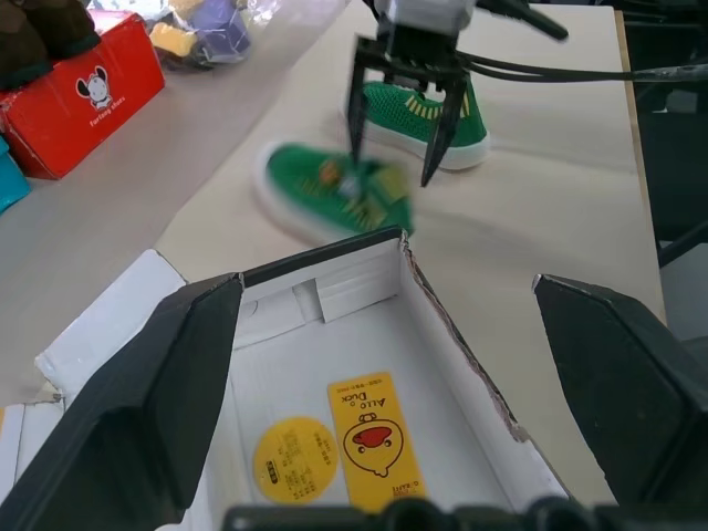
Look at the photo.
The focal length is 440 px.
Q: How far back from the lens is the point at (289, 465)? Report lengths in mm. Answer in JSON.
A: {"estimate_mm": 226}
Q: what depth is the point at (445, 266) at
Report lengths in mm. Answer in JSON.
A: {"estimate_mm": 304}
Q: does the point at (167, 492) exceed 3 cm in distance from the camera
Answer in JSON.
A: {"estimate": true}
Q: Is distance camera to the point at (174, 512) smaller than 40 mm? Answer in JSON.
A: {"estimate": false}
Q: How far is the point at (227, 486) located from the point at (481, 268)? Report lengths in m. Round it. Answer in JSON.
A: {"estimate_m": 0.20}
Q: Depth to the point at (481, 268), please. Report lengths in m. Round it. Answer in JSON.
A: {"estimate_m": 0.30}
